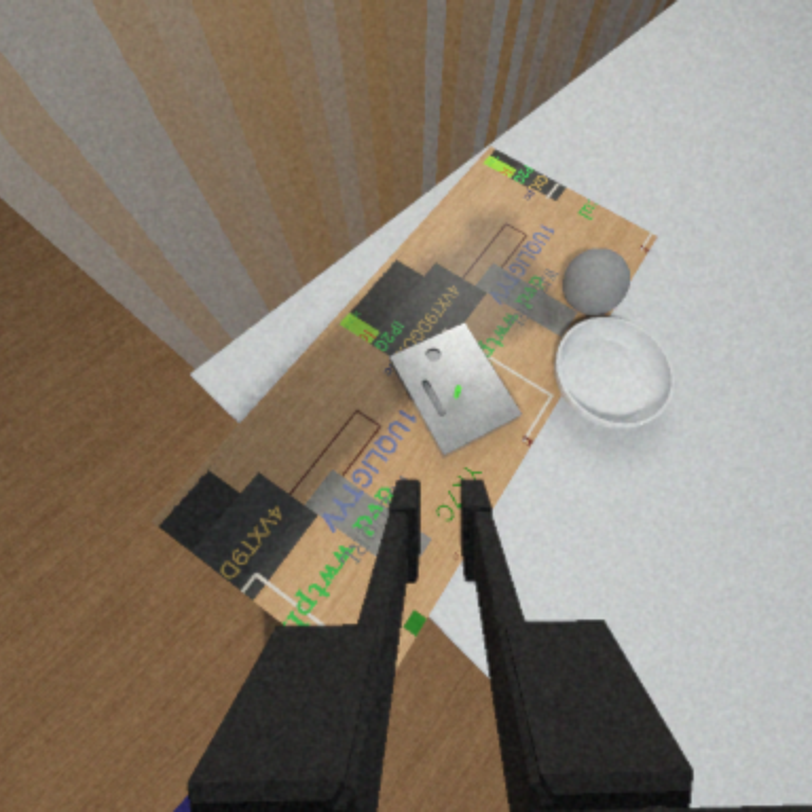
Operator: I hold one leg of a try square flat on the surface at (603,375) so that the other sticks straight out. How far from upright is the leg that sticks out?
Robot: around 0 degrees
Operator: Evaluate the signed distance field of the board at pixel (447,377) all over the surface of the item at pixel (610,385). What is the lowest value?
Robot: around 1.9 inches
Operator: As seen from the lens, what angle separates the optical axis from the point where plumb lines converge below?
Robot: around 20 degrees
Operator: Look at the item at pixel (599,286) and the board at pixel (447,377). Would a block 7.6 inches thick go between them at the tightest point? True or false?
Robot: false
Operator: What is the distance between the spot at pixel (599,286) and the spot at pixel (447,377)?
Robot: around 7.1 inches
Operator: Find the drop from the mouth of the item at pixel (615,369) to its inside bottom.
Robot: around 1.0 inches
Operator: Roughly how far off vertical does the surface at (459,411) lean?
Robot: around 90 degrees
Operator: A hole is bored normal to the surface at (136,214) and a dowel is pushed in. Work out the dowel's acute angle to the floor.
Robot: around 0 degrees
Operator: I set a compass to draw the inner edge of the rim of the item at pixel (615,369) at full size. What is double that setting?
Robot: around 4.6 inches
